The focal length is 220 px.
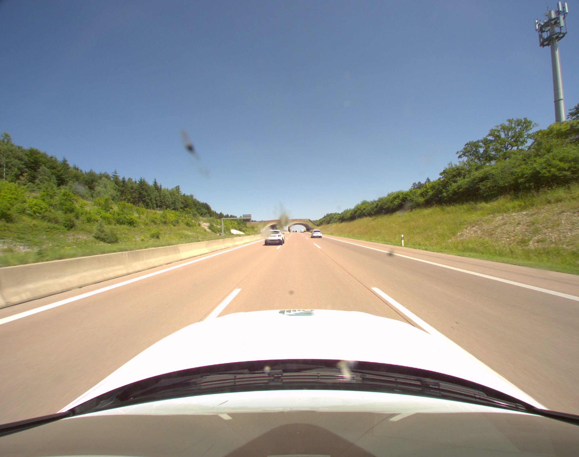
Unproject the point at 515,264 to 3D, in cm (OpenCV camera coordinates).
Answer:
(869, 146, 850)

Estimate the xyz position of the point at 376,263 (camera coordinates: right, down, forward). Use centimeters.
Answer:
(354, 154, 931)

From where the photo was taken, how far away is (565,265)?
751 cm

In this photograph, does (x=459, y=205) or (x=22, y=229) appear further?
(x=22, y=229)

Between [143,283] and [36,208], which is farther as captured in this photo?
[36,208]

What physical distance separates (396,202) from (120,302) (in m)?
44.8

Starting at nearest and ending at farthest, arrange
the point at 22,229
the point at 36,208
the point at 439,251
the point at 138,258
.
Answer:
the point at 138,258 < the point at 439,251 < the point at 22,229 < the point at 36,208

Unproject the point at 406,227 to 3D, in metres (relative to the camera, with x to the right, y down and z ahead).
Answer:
(14.01, -0.03, 26.82)

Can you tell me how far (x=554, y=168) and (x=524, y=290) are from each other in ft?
59.9

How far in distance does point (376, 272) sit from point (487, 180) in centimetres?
2345

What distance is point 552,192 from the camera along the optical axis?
15399mm

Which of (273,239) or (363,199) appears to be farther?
(363,199)

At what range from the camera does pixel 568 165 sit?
15482 mm

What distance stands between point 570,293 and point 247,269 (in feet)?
28.9

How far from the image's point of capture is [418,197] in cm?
3514

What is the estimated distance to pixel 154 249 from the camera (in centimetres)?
967

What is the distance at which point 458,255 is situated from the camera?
1171cm

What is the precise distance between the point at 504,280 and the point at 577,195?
14595 mm

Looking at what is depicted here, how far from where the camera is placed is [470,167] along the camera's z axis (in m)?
28.5

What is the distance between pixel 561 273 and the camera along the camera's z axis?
6.81 metres

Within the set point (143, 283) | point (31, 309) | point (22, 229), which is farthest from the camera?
point (22, 229)

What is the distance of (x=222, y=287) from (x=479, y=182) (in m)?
28.5

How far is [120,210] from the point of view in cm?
4772
